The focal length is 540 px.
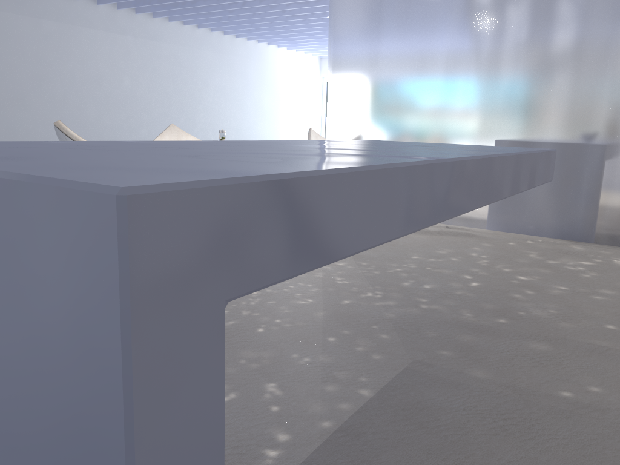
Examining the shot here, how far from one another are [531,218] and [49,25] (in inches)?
296

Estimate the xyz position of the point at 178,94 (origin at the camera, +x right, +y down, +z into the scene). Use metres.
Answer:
(-2.35, -2.47, 9.59)

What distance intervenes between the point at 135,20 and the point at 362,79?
290 inches

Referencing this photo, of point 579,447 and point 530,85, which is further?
point 530,85

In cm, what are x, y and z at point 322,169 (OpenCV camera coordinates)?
(1, -4, 35)

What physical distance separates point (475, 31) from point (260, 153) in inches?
78.0

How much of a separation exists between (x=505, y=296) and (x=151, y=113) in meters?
8.78

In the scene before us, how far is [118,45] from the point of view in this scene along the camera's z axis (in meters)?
8.44

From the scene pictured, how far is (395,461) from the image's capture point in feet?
2.02

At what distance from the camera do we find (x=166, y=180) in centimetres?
25

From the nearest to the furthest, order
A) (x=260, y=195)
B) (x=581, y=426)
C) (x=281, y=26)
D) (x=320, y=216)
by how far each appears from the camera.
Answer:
(x=260, y=195)
(x=320, y=216)
(x=581, y=426)
(x=281, y=26)

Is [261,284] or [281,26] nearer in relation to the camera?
[261,284]

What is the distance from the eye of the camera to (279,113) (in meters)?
12.2

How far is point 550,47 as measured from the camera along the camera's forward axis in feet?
6.74

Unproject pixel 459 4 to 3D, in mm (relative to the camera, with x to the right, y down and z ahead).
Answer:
(614, -935, 2201)

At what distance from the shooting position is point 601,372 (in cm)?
86

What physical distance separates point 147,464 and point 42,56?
8459 mm

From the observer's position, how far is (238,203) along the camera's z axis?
0.28 metres

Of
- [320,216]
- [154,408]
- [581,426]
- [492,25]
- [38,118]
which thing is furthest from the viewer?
[38,118]

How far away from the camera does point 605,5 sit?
6.35ft

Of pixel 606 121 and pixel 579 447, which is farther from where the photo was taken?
pixel 606 121

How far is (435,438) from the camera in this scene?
66 cm

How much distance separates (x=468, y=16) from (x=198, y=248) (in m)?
2.26
